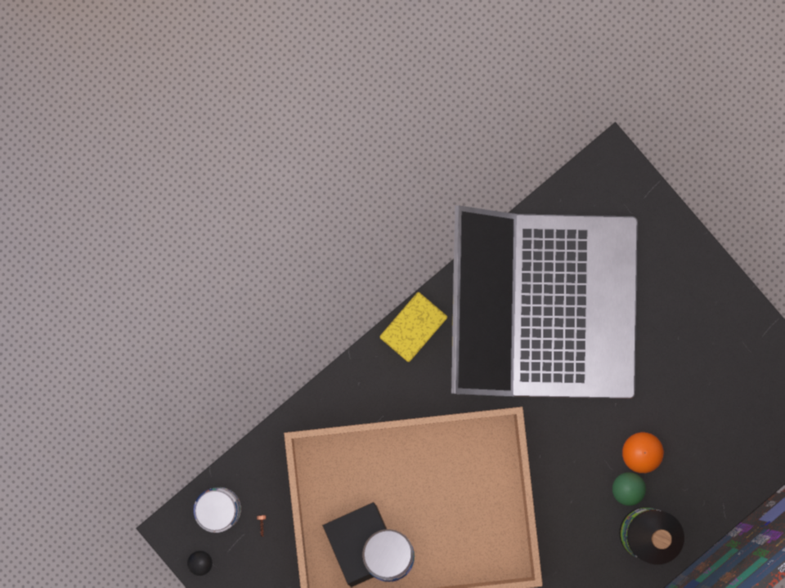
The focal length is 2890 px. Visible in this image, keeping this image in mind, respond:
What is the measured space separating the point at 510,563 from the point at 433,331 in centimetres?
41.8

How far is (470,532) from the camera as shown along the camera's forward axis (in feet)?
16.168

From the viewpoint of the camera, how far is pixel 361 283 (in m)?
5.607

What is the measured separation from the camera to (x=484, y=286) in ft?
15.919

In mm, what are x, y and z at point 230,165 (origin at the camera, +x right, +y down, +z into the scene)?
(-316, -251, 5619)

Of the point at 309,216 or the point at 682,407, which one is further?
the point at 309,216

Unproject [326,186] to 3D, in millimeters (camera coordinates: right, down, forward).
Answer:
(-128, -209, 5617)

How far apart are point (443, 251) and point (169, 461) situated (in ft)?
2.196

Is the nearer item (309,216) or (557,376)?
(557,376)

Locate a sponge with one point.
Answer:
[413,327]

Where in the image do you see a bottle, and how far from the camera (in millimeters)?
[652, 535], 4641 millimeters

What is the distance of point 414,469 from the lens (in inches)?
194.23

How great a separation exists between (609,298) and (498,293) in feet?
0.651

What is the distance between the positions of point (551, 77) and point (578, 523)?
1.070 m

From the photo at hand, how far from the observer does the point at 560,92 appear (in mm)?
5626

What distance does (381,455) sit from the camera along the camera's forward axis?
4.934m

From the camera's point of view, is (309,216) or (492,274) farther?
(309,216)

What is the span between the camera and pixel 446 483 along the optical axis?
4.932 m

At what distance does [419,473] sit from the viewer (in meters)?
4.933
